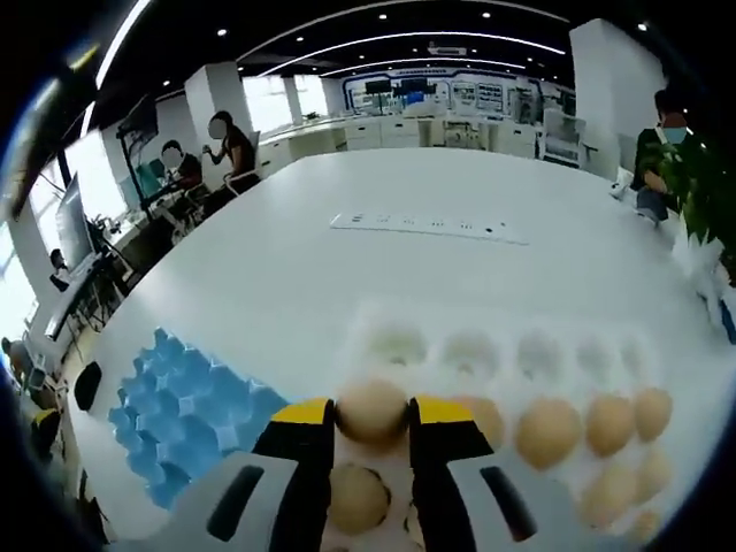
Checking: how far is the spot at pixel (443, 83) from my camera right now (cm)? 472.7
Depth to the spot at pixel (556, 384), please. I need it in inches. 4.6
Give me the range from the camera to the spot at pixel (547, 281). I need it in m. 0.222
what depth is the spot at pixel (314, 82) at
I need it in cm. 466.6
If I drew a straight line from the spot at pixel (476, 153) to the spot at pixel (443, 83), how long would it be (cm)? 673.3
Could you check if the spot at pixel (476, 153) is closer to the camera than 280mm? No
